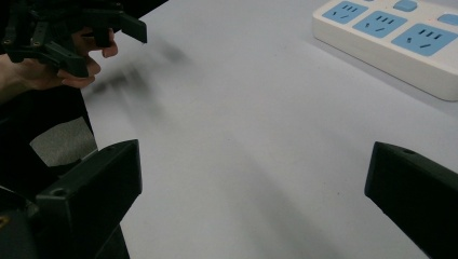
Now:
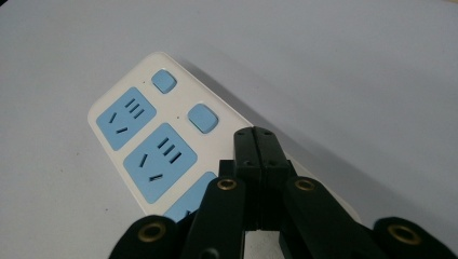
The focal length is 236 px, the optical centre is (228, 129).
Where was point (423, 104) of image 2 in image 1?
out of view
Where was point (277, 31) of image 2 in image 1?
out of view
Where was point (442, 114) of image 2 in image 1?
out of view
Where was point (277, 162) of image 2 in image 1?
on the gripper
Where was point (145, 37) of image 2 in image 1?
out of view
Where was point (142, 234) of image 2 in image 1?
on the gripper
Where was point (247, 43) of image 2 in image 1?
out of view
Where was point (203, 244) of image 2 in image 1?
on the gripper
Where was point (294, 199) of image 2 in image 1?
on the gripper
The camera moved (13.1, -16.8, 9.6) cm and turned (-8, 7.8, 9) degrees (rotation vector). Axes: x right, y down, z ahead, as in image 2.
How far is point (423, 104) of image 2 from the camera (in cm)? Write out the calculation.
In image 1: out of view, so can't triangulate
Depth ≈ 12.9 cm
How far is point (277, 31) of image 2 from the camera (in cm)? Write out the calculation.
In image 1: out of view, so can't triangulate
Depth ≈ 18.0 cm
